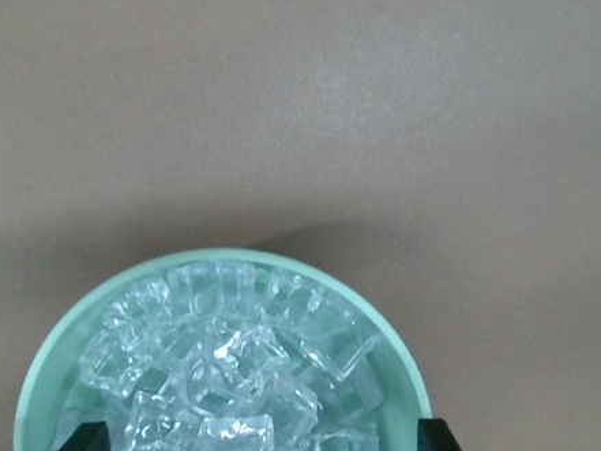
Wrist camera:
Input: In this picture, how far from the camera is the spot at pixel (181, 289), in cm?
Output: 17.8 cm.
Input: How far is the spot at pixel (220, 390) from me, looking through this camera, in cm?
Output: 18.8 cm.
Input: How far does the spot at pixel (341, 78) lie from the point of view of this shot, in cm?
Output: 20.9 cm.
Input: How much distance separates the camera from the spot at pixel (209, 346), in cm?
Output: 18.6 cm.
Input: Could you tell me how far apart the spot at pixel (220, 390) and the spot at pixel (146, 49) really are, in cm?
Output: 13.2 cm.
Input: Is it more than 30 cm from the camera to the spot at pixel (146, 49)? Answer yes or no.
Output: No.
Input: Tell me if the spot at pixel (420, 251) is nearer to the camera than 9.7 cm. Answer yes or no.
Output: No.
